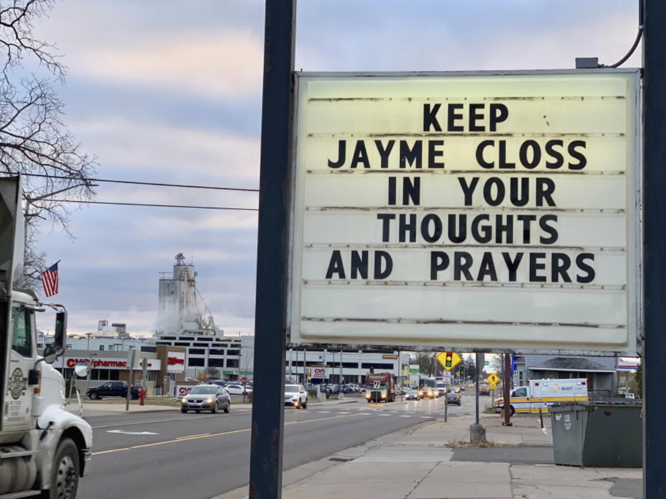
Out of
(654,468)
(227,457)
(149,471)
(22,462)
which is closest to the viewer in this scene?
(654,468)

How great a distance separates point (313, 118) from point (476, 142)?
1053mm

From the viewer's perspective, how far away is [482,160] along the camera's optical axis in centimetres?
525

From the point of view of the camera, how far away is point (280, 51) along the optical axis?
5.23 metres

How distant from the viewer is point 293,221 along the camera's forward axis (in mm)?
5315

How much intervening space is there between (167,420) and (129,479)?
18.2 metres

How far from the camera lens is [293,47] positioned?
17.4ft

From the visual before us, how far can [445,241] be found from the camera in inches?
205

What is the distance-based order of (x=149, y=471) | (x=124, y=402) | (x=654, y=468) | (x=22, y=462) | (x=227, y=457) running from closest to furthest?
(x=654, y=468) < (x=22, y=462) < (x=149, y=471) < (x=227, y=457) < (x=124, y=402)

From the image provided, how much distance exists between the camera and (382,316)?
5.23 meters

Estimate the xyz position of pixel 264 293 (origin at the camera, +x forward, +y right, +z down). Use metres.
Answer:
(5.06, -0.42, 0.27)

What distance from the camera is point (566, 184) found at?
203 inches

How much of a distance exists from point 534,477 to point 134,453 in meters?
9.31

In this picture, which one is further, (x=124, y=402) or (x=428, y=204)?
(x=124, y=402)

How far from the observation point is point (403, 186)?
530 centimetres

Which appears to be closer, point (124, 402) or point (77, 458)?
point (77, 458)

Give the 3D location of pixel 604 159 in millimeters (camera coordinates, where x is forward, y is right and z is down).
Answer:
(5149, 1680, -557)

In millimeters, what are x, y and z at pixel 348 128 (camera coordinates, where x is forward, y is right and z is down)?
(5391, 101, -783)

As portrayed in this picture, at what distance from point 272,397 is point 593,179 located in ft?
7.82

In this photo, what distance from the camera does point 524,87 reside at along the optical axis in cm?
527

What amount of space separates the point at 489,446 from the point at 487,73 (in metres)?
19.3

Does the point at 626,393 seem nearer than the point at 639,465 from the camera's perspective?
No

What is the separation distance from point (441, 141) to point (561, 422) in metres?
12.8
